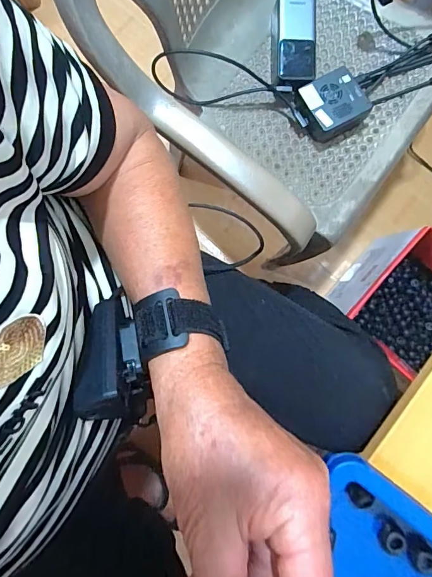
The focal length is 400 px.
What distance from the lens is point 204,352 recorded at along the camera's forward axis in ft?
0.79

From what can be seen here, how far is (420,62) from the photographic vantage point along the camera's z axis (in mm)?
521

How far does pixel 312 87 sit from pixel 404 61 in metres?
0.15

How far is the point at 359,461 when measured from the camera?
298 mm

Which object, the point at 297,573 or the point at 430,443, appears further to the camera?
the point at 430,443

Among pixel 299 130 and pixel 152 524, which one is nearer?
pixel 299 130

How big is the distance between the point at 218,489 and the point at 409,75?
582mm

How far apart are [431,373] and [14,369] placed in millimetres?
311

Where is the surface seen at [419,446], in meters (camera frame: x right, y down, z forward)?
(0.159, 0.113, 0.359)

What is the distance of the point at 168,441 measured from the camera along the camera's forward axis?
22.4 cm

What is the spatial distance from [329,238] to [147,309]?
35.6 centimetres

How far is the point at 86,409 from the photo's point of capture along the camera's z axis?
25.9 centimetres

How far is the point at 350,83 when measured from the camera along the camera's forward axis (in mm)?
498

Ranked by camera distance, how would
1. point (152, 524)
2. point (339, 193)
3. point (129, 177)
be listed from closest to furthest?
point (129, 177) < point (339, 193) < point (152, 524)

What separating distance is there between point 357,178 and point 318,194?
5.9 cm

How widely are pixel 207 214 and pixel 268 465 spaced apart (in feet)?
2.28

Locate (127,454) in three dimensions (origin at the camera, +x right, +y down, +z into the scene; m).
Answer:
(-0.165, 0.284, 0.834)

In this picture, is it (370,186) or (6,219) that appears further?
(370,186)

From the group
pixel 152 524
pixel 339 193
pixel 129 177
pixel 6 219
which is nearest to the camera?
pixel 6 219

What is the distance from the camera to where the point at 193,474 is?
21.2cm

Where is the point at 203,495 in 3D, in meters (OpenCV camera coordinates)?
(-0.006, 0.087, 0.208)

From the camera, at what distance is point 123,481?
71.5 centimetres

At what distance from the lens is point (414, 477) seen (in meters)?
0.36
